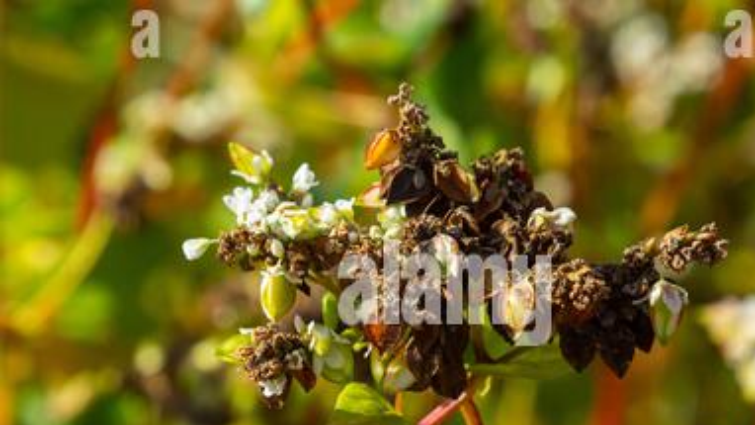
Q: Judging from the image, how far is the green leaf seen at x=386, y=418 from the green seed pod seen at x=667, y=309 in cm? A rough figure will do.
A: about 3 cm
